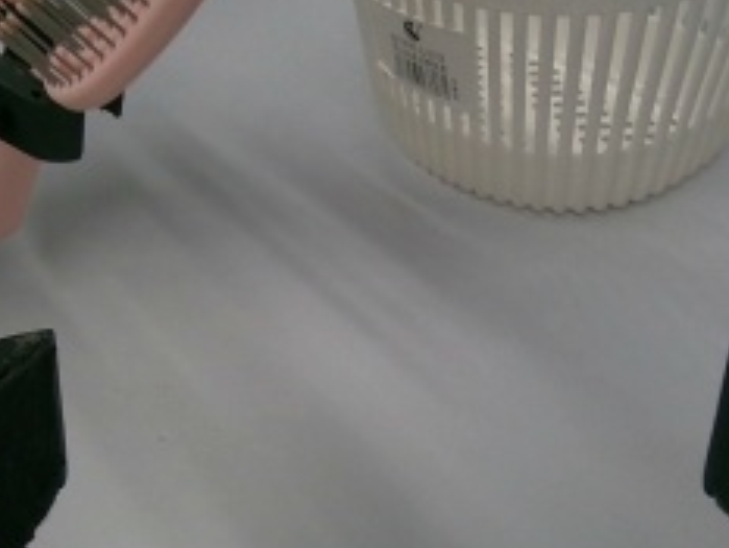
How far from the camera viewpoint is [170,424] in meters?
0.224

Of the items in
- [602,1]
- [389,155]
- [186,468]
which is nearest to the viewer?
[602,1]

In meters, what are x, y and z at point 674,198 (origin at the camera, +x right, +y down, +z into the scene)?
(0.112, -0.027, 0.257)

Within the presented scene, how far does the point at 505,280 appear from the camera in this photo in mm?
243

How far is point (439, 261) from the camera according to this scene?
253 millimetres

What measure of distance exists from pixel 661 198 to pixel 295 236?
0.449ft

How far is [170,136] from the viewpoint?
1.091ft

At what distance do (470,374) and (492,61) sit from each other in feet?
0.322

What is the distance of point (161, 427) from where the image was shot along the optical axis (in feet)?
0.733

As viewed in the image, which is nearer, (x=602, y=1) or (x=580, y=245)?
(x=602, y=1)

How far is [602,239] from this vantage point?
9.78 inches

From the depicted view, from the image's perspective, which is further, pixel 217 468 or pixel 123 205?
pixel 123 205

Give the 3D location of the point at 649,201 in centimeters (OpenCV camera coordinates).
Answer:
(10.3, -2.6, 25.7)

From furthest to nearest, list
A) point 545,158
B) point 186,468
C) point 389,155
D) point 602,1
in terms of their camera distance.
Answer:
point 389,155
point 545,158
point 186,468
point 602,1

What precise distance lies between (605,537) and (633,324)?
0.235 feet

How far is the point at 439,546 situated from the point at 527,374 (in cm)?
6.2

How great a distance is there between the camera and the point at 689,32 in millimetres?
202

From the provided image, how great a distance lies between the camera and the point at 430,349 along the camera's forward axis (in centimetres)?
22.9

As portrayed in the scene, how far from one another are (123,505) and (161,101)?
0.222 m

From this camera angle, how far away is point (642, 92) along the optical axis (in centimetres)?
21.6

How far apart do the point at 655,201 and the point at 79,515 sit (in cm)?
22.7

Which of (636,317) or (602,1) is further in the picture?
(636,317)

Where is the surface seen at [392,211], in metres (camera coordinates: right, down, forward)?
(0.011, -0.025, 0.273)
